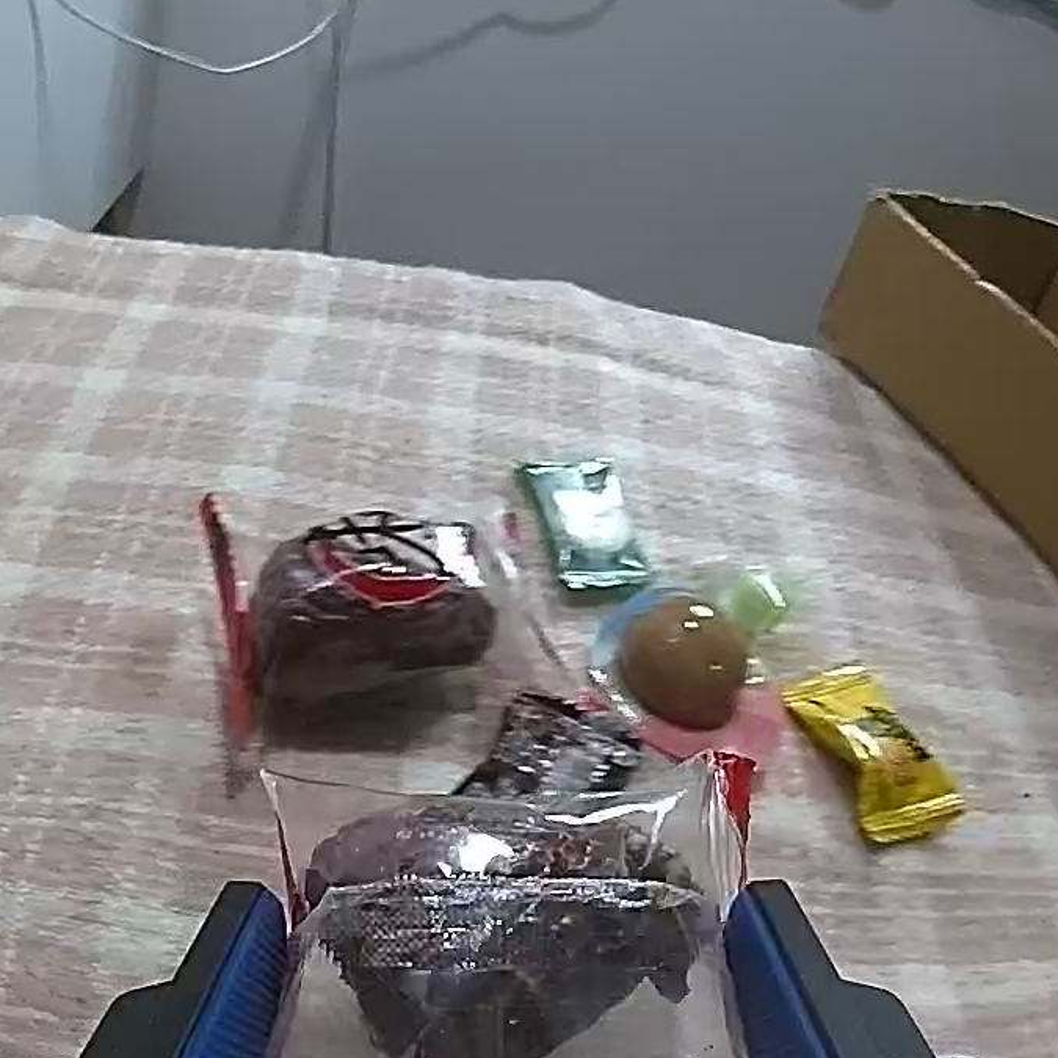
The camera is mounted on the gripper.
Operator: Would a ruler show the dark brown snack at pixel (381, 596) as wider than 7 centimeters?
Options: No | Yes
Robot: No
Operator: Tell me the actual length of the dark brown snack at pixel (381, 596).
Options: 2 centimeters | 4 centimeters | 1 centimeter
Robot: 4 centimeters
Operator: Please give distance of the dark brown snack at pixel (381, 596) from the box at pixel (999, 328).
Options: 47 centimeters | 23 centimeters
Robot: 23 centimeters
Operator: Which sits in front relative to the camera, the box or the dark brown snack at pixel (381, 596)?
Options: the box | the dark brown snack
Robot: the dark brown snack
